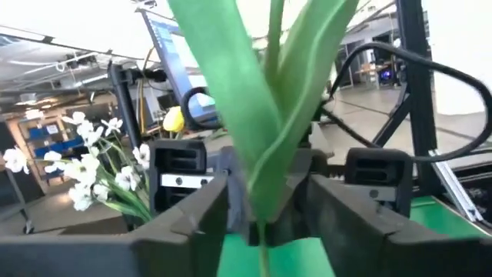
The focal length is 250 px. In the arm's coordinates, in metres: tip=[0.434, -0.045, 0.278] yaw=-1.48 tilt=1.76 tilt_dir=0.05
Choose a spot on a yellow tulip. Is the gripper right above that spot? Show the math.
Yellow tulip: at (173, 124)
Spot straight below the gripper: (278, 217)
Offset right in the picture ~ -0.135 m
Offset up in the picture ~ 0.315 m
Picture right, in the arm's axes = (cos(yaw), sin(yaw)) = (cos(-1.48), sin(-1.48)) = (0.091, -0.996)
Picture up, in the arm's axes = (-sin(yaw), cos(yaw)) = (0.996, 0.091)
Move = offset right * picture right + offset up * picture up = -0.135 * (0.091, -0.996) + 0.315 * (0.996, 0.091) = (0.301, 0.163) m
Target = tip + move = (0.434, -0.045) + (0.301, 0.163) = (0.735, 0.118) m
Length of the move = sqrt(0.301**2 + 0.163**2) = 0.342 m
Lined up (within 0.02 m)? 0.342 >= 0.02, so no
